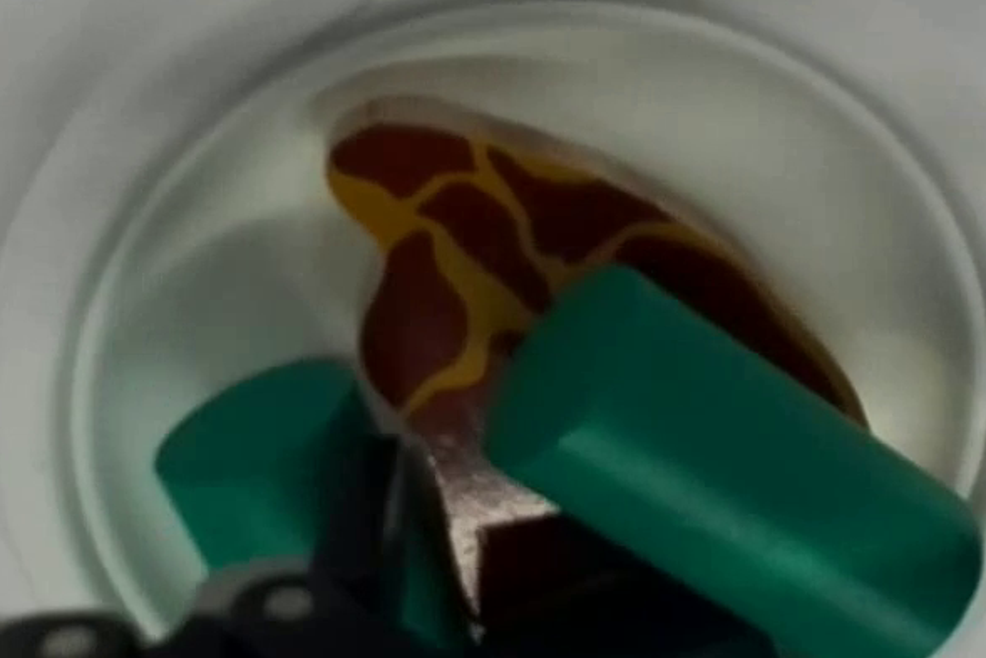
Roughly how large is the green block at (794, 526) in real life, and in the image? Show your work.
True span ≈ 6.4 cm
Edge pixels: (526, 342), (950, 633)
Span in the image = √((950 - 526)² + (633 - 342)²) = 514 px
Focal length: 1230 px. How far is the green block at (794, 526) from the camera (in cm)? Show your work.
Depth = focal length × true span / span in the image = 1230 × 6.4 / 514 = 15.3 cm
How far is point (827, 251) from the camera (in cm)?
17.3
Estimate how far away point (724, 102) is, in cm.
16.3
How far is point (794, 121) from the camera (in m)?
0.17
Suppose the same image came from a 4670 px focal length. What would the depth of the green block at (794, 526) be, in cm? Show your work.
Depth = focal length × true span / span in the image = 4670 × 6.4 / 514 = 58.1 cm
